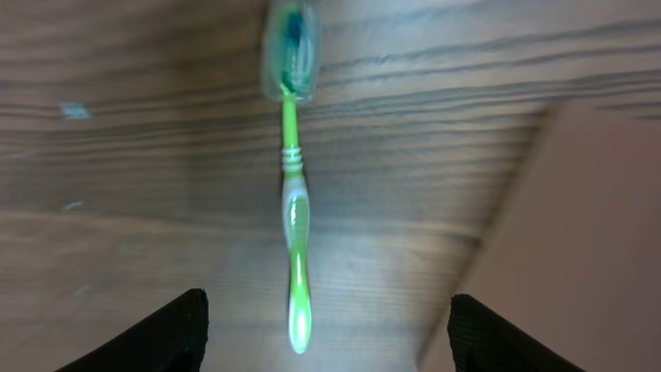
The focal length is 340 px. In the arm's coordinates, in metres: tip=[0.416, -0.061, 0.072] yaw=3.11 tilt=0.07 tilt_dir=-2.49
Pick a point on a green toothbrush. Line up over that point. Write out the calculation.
Green toothbrush: pixel (292, 27)
Where the gripper would land: (322, 194)
Gap right in the picture ~ -0.011 m
Gap up in the picture ~ 0.074 m
Picture right, in the arm's axes = (cos(yaw), sin(yaw)) = (cos(3.11), sin(3.11)) = (-1.000, 0.032)
Picture up, in the arm's axes = (-sin(yaw), cos(yaw)) = (-0.032, -1.000)
Move = gap right * picture right + gap up * picture up = -0.011 * (-1.000, 0.032) + 0.074 * (-0.032, -1.000) = (0.009, -0.074) m
Goal = tip + move = (0.416, -0.061) + (0.009, -0.074) = (0.425, -0.135) m
Distance to move = sqrt(0.009**2 + (-0.074)**2) = 0.075 m
Already lined up (within 0.02 m)? 0.075 >= 0.02, so no
